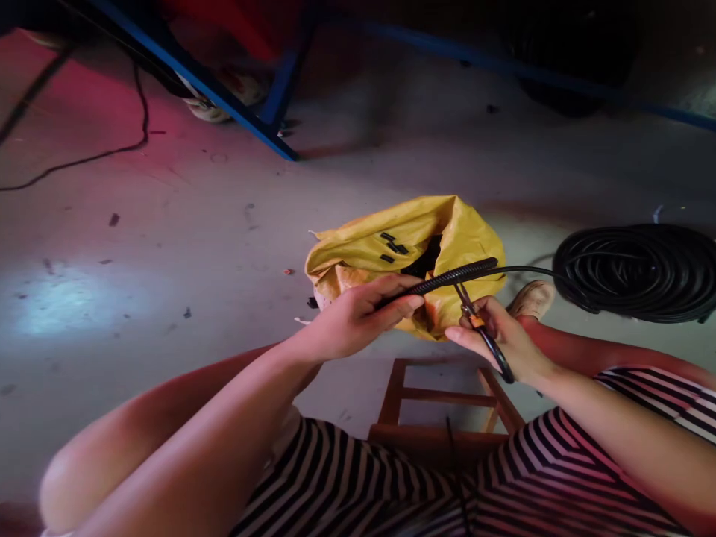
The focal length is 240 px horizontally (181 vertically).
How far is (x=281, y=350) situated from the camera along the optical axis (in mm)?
240

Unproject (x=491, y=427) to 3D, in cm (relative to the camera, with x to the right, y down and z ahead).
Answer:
(32.4, 53.7, 53.3)

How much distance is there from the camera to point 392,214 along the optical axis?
0.511m

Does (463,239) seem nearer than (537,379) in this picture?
No

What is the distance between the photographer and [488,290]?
20.35 inches

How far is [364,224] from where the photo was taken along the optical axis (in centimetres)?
53.4

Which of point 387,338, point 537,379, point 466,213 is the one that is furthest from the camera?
point 387,338

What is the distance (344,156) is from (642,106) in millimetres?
984

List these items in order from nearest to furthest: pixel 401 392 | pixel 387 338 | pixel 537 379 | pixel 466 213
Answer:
pixel 537 379, pixel 466 213, pixel 401 392, pixel 387 338

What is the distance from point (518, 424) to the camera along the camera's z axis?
1.350ft

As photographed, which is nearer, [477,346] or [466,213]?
[477,346]

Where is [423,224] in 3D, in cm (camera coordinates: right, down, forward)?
(15.9, -14.8, 57.8)

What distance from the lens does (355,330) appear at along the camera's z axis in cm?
22.4

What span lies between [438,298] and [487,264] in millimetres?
284

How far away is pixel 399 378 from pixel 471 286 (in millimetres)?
352

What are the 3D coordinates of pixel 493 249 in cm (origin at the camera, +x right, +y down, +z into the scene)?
(33.6, -6.7, 53.2)

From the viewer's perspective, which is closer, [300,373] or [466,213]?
[300,373]

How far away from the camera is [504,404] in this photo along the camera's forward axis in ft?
1.497

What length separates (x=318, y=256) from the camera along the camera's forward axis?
59.0 cm

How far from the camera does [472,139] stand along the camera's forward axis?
0.637m

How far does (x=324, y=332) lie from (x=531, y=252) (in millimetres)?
673

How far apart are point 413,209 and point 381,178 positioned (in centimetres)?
28.0

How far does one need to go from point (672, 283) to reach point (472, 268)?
27.74 inches
